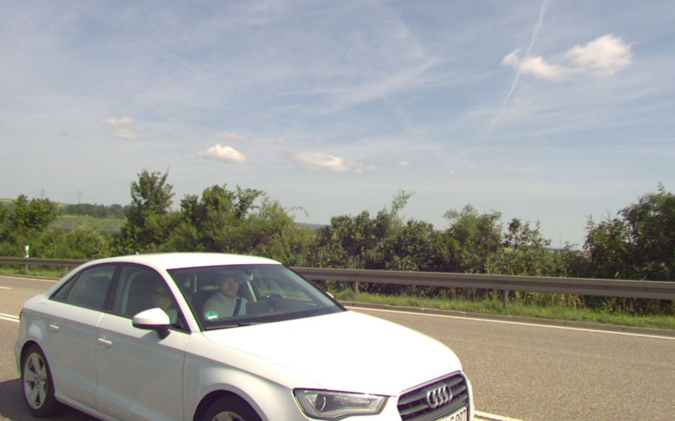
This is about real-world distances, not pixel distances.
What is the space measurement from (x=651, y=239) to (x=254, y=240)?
13.8m

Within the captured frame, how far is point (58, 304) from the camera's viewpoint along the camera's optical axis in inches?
217

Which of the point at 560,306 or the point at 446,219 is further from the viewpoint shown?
the point at 446,219

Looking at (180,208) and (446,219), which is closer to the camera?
(446,219)

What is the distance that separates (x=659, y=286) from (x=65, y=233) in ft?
96.3

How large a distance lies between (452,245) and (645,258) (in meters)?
4.68

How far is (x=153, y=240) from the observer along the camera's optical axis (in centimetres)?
2525

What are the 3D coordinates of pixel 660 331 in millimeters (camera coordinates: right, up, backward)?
(5463, -2010, -9693)

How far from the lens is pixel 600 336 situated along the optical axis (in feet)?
30.6

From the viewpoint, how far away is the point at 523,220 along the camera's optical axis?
15.4 metres

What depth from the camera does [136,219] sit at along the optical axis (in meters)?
26.4

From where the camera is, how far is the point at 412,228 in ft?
54.8

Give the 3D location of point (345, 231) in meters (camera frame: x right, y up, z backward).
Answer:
(0.24, -0.69, -18.58)

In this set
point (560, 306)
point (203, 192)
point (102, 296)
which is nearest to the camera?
point (102, 296)

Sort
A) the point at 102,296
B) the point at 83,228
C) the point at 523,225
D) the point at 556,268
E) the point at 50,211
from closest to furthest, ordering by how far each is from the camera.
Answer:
the point at 102,296, the point at 556,268, the point at 523,225, the point at 83,228, the point at 50,211

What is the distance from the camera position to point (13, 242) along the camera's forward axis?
1349 inches

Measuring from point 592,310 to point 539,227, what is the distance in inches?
142

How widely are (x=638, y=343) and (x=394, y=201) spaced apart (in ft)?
32.1

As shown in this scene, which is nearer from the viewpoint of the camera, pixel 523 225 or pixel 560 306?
pixel 560 306

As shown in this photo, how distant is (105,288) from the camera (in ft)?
19.8

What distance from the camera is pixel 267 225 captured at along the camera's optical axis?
21.1m

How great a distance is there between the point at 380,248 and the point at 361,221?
111cm

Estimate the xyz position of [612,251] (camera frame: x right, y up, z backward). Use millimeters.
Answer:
(6192, -920, -12959)
